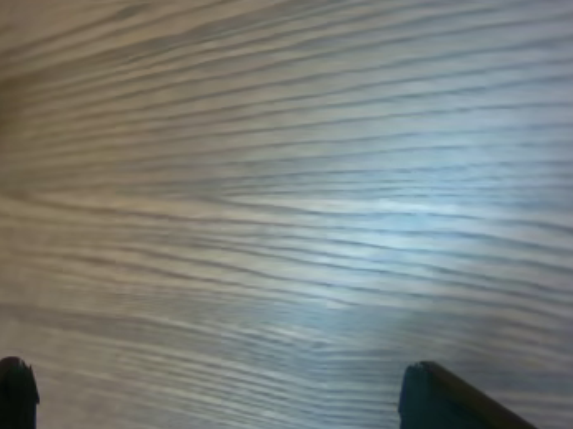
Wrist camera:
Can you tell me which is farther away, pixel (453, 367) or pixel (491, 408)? Pixel (453, 367)
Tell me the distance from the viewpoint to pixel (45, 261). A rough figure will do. ~0.33 metres
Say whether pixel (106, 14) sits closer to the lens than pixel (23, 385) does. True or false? False
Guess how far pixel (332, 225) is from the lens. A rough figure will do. ~0.28 metres
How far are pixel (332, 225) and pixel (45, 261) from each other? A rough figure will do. ~0.18 metres
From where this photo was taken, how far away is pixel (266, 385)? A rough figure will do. ~0.29 metres
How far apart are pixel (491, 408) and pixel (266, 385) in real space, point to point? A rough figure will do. ~0.22 metres
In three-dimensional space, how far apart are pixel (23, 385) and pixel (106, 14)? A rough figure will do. ~0.30 metres
